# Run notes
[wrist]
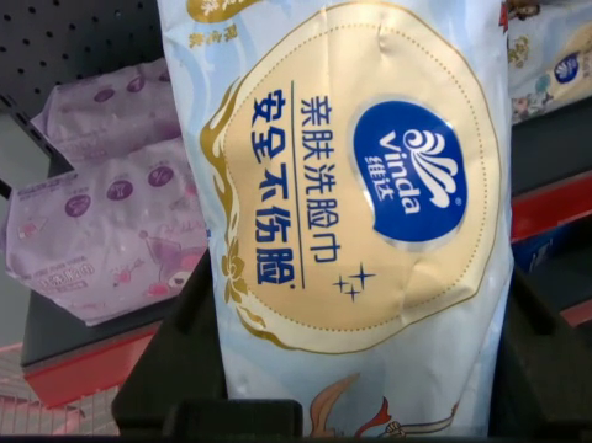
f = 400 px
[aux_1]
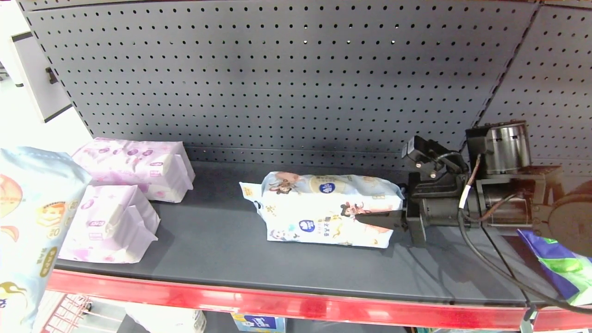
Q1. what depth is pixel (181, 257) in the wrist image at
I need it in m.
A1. 0.312

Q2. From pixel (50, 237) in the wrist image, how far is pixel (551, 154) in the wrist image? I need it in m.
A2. 0.430

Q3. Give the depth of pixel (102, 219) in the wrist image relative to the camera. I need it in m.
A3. 0.292

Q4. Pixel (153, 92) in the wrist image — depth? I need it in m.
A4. 0.380

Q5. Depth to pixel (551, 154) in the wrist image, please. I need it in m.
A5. 0.370

